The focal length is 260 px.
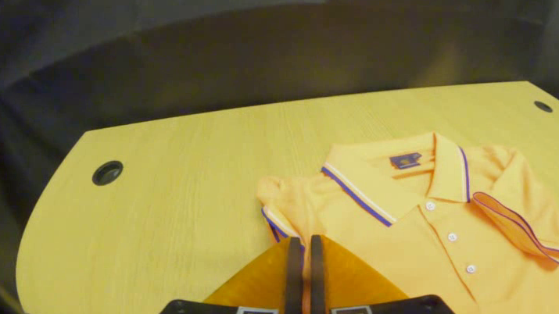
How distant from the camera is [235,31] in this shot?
1.033 feet

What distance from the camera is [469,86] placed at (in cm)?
38.7

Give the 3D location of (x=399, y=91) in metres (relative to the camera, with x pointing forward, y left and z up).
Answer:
(0.392, -0.213, 0.128)

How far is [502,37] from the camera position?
0.968 ft

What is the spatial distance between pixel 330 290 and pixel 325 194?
144mm

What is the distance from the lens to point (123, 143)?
348mm

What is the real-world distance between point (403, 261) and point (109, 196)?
0.327 m

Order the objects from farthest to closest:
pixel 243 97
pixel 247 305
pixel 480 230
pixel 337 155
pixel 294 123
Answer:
pixel 243 97, pixel 294 123, pixel 337 155, pixel 480 230, pixel 247 305

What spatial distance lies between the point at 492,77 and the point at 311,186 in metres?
0.508

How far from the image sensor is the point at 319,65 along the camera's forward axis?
363 millimetres

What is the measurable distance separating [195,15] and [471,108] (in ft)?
1.567

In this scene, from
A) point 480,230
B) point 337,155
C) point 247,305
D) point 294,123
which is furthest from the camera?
point 294,123

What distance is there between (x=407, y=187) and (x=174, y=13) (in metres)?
0.395

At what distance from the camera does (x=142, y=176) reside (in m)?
0.287

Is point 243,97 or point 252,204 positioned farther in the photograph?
point 243,97

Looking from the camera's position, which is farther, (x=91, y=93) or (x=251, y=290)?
(x=91, y=93)

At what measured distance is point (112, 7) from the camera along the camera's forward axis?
25.6 centimetres

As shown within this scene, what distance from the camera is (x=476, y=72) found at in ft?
1.205

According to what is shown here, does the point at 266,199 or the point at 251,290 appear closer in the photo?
the point at 251,290

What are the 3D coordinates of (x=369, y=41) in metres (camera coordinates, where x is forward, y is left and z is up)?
(0.329, -0.137, 0.202)

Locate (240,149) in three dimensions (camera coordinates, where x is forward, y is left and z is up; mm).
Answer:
(313, 50, 10)

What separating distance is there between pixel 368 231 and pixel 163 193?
21.8 cm

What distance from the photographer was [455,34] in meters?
0.308
